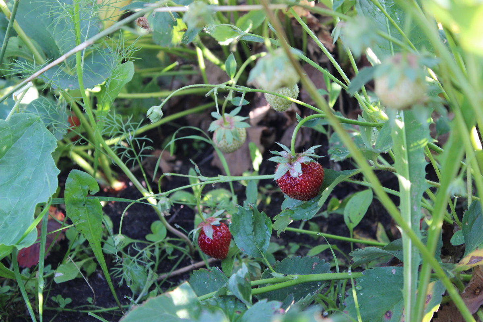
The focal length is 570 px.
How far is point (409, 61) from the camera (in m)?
0.186
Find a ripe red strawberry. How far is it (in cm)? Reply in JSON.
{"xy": [298, 174], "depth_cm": 28.6}
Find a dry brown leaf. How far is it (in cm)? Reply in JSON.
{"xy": [51, 239], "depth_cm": 38.0}
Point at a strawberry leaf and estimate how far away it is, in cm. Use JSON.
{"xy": [241, 285], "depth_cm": 25.0}
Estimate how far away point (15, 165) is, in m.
0.320
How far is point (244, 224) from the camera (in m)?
0.306
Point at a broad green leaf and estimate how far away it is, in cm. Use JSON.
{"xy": [87, 215], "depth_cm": 32.1}
